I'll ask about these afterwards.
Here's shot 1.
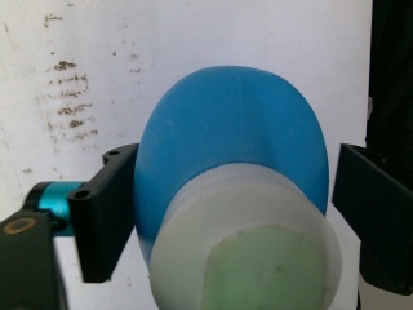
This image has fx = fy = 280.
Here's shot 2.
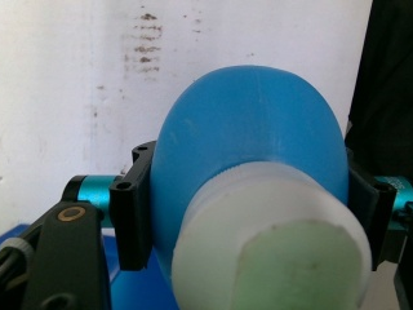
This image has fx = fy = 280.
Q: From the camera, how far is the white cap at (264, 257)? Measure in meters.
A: 0.052 metres
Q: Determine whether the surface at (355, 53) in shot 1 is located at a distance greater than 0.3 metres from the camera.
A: no
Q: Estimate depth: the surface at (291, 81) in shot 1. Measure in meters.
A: 0.224 metres
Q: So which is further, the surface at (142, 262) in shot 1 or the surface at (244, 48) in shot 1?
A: the surface at (142, 262) in shot 1
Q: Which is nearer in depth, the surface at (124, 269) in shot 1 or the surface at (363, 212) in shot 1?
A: the surface at (363, 212) in shot 1
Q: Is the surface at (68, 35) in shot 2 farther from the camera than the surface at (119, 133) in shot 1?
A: yes
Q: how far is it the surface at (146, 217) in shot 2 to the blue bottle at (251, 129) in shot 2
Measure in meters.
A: 0.041 metres
